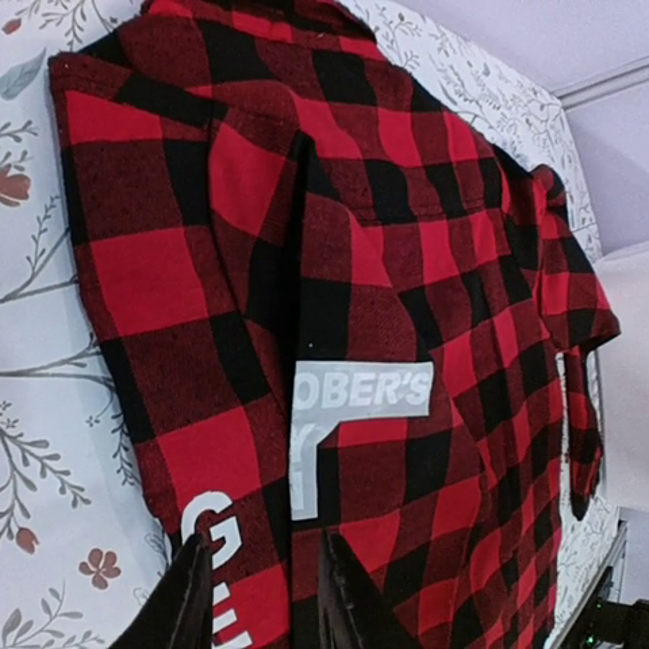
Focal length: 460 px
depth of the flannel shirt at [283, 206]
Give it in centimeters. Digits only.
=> 20.4
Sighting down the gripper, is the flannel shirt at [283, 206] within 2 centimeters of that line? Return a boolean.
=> false
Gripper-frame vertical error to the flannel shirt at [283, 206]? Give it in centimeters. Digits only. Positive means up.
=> 4.5
